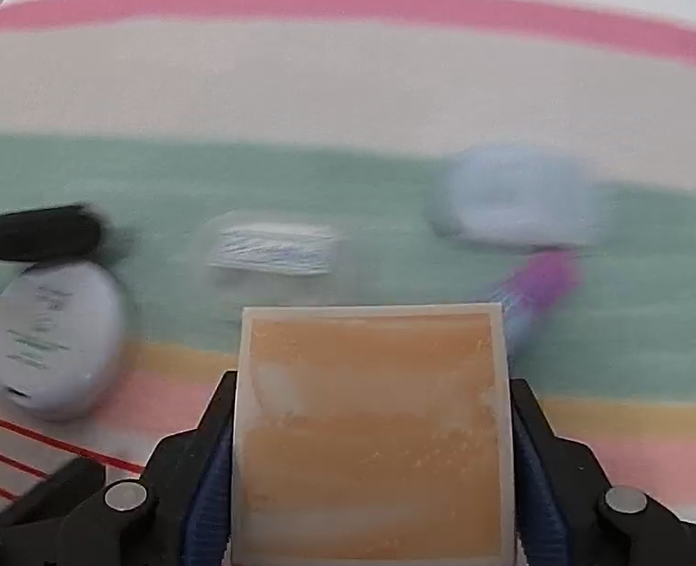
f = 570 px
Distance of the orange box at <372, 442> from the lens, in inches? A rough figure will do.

4 inches

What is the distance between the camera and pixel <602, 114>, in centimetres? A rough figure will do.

21 centimetres

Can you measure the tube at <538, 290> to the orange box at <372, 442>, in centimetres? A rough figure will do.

9 centimetres

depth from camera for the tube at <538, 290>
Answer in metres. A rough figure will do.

0.16 metres

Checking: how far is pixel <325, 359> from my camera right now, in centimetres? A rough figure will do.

10 centimetres

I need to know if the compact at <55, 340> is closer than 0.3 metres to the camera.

yep

